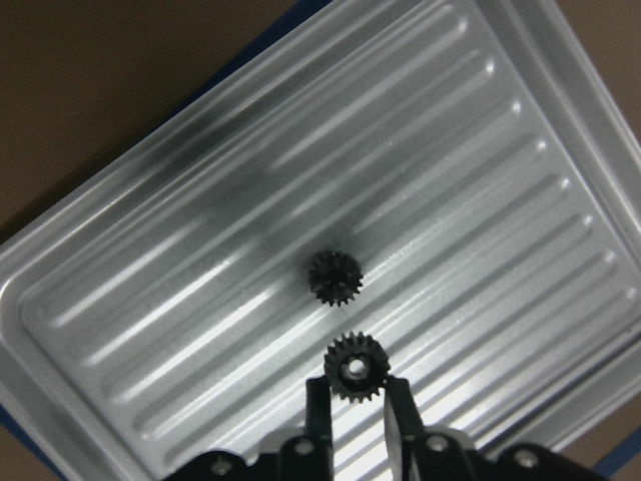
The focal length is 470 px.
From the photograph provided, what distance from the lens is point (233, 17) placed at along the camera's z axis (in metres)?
0.180

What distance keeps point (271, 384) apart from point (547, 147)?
15.0 centimetres

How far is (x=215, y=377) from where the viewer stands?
0.192 metres

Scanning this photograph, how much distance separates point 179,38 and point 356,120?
0.246ft

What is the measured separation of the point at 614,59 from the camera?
19.3 cm

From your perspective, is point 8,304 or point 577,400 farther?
point 577,400

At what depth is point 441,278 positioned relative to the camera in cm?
19.5

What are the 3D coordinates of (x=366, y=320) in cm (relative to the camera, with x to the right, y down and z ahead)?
(1.8, 3.3, 19.4)

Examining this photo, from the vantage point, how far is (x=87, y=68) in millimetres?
178

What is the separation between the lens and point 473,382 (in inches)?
7.87

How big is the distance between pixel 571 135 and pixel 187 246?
6.42 inches

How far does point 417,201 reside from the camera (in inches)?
7.50

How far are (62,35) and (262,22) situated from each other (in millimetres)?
76

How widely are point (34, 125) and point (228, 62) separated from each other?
0.257 ft

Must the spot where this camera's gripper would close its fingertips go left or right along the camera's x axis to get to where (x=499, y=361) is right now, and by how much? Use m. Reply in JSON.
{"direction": "right", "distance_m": 0.064}

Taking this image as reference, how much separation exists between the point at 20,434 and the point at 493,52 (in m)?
0.246

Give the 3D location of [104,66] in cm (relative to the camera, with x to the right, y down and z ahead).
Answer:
(-8.4, -6.7, 17.8)

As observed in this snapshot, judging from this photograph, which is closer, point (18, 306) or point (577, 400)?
point (18, 306)

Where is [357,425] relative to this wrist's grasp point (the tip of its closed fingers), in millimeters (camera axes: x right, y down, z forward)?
(3, 21, 38)

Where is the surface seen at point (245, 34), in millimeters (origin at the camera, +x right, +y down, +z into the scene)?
(-30, -80, 181)

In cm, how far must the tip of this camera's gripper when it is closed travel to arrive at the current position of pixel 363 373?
1.2

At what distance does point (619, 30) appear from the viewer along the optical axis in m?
0.192

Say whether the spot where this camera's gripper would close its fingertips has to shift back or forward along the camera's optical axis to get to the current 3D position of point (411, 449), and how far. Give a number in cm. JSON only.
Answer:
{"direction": "back", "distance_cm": 4.5}

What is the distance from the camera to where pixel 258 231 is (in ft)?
0.614
